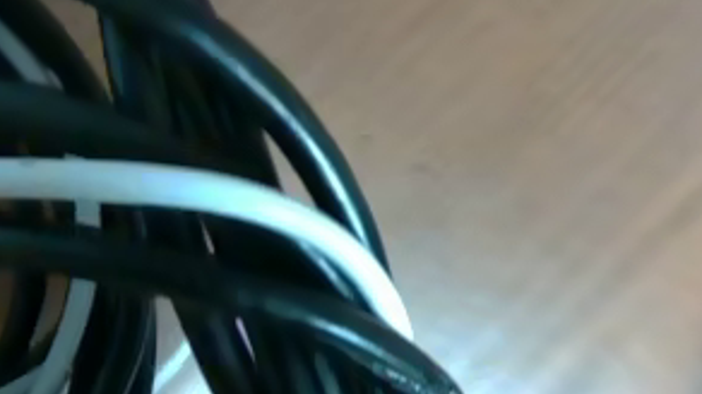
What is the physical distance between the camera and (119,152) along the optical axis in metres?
0.077

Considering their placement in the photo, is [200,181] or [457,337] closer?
[200,181]

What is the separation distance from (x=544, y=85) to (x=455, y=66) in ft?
0.080

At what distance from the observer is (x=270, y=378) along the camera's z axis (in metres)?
0.079

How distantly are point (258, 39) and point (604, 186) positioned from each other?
9.3 cm

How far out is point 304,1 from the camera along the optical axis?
0.167 m

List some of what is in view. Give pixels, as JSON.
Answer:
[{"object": "white cable", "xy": [183, 195]}]

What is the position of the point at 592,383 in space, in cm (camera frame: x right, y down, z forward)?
(6.2, 4.8, 19.5)

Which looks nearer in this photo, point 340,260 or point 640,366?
point 340,260

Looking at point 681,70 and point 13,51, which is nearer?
point 13,51

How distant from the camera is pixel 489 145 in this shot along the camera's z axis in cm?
18.3

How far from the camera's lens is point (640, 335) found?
20.0 centimetres

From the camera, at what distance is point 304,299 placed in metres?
0.077

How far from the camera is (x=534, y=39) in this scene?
187 millimetres

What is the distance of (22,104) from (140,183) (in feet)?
0.045

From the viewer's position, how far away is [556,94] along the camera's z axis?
18.9cm

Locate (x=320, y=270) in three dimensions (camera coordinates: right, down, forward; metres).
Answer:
(-0.003, 0.008, 0.080)

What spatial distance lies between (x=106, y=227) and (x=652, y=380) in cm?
16.6
